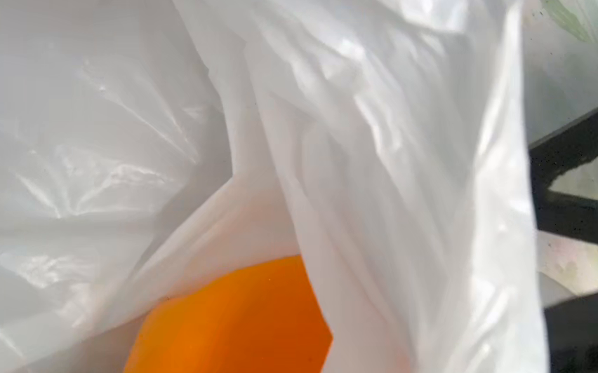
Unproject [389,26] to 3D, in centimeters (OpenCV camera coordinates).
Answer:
(1.1, -1.7, 5.6)

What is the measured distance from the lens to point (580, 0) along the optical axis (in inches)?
13.73

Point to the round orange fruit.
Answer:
(215,367)

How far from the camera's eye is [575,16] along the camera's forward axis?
0.337 m

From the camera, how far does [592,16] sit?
349 mm

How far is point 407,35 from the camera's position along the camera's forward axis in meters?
0.056

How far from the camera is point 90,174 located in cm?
13.9

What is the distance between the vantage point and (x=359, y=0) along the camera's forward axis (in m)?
0.057

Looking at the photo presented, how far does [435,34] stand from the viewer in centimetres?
5.4

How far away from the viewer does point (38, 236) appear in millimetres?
134
